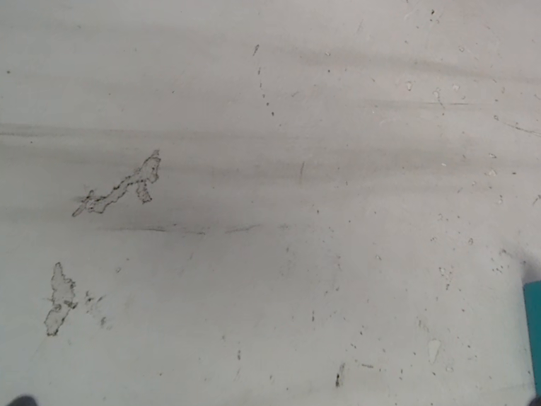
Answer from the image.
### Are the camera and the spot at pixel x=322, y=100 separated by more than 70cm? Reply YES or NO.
NO

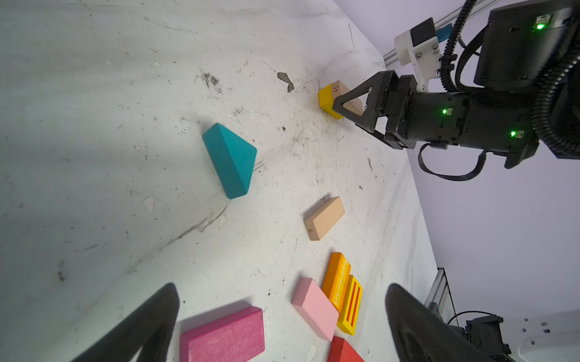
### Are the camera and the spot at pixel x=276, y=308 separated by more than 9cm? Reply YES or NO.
YES

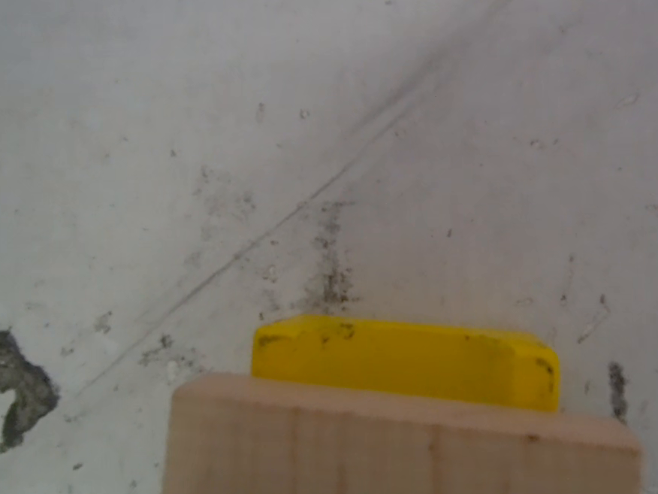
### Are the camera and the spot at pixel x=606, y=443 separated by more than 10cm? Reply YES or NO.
NO

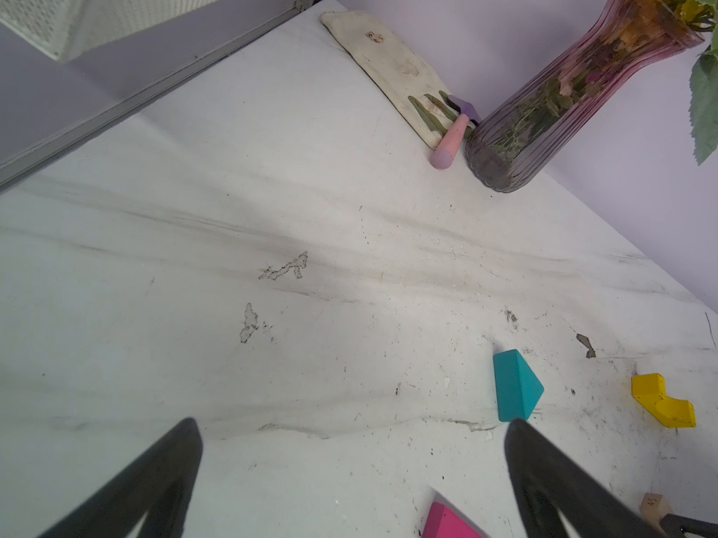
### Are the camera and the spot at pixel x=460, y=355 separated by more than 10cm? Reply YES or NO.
YES

